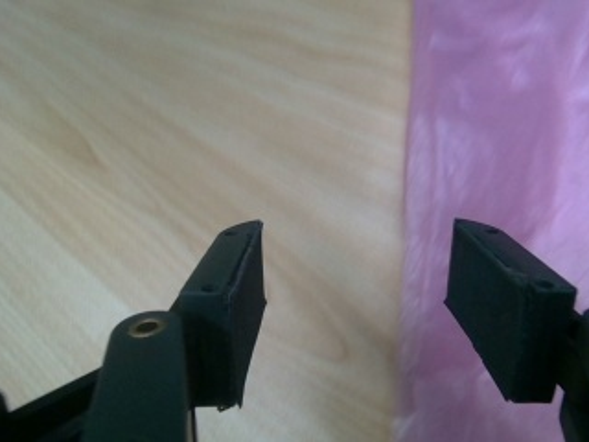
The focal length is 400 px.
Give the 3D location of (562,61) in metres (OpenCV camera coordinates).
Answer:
(0.117, -0.070, 0.166)

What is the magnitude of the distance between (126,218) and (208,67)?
9.1 cm

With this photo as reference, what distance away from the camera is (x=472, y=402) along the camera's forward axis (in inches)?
4.86

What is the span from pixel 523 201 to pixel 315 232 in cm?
8.0

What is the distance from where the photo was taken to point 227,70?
0.211 m

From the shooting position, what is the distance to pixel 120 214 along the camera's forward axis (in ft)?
0.618

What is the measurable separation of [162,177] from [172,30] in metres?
0.101

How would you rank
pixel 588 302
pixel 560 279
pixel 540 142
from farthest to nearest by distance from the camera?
pixel 540 142 → pixel 588 302 → pixel 560 279

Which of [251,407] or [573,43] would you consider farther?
[573,43]

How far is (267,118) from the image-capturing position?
19.1 centimetres

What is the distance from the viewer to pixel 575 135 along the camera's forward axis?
5.94 inches

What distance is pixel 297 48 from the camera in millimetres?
206

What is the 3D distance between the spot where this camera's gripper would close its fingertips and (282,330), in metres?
0.054

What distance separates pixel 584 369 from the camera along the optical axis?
2.32 inches

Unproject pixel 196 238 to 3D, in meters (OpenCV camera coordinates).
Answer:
(-0.041, 0.007, 0.173)

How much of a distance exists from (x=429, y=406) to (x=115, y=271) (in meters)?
0.136

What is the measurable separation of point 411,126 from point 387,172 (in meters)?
0.025

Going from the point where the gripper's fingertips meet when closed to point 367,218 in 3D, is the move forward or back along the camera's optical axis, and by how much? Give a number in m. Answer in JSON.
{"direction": "forward", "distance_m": 0.046}

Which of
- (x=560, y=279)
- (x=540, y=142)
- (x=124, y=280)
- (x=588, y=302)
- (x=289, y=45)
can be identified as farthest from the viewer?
(x=289, y=45)

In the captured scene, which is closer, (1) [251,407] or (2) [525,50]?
(1) [251,407]

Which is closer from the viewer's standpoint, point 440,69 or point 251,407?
point 251,407

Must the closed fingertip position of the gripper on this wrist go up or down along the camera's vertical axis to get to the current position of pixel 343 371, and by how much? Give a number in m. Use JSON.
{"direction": "down", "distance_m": 0.045}

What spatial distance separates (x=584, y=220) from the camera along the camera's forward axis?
0.137 m

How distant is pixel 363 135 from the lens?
17.5cm

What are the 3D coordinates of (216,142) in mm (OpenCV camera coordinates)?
(-37, -37, 193)

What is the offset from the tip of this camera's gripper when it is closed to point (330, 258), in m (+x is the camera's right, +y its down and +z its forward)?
(-0.003, 0.008, 0.043)

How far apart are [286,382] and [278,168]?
3.47 inches
